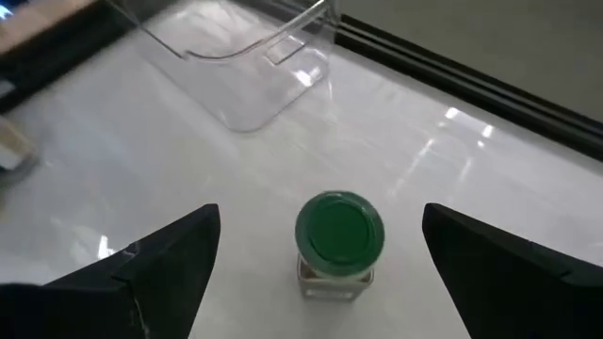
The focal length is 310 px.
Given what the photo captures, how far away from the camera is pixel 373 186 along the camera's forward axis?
285mm

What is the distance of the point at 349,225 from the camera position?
6.21 inches

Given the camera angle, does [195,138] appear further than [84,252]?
Yes

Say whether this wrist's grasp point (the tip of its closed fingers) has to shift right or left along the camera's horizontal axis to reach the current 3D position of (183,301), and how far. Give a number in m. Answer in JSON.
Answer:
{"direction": "left", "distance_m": 0.041}

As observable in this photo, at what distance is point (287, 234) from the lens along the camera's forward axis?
0.265 meters

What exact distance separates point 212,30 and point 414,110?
281 mm

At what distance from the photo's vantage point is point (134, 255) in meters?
0.069

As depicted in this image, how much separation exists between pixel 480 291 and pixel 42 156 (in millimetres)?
398

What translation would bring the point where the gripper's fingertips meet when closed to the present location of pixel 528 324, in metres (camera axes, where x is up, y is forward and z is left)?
(-0.015, -0.044, -0.039)

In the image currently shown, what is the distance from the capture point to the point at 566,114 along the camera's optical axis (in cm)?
30.0

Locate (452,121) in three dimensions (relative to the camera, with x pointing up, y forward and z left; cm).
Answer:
(5.0, 32.0, -16.0)

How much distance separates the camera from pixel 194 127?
32.9 cm

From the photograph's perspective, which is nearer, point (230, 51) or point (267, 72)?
point (267, 72)

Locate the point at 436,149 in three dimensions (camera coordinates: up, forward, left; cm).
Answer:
(2.0, 30.3, -13.6)

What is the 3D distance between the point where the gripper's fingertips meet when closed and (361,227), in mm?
53

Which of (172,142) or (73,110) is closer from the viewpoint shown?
(172,142)

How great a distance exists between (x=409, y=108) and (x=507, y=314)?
286mm

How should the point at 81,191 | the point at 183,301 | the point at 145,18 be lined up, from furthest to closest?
1. the point at 145,18
2. the point at 81,191
3. the point at 183,301

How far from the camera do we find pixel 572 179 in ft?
0.923

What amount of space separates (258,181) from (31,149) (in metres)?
0.239

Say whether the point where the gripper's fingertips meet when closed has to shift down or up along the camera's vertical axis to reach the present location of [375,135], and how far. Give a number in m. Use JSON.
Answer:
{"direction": "up", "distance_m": 0.053}

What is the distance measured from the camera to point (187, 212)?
28.0 cm

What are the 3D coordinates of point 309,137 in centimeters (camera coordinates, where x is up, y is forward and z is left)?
(3.3, 31.7, -1.0)

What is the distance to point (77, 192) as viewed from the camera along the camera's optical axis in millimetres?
295

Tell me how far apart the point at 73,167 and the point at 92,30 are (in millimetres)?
214

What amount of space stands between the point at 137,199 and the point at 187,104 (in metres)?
0.120

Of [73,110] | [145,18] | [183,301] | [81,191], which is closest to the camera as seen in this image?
[183,301]
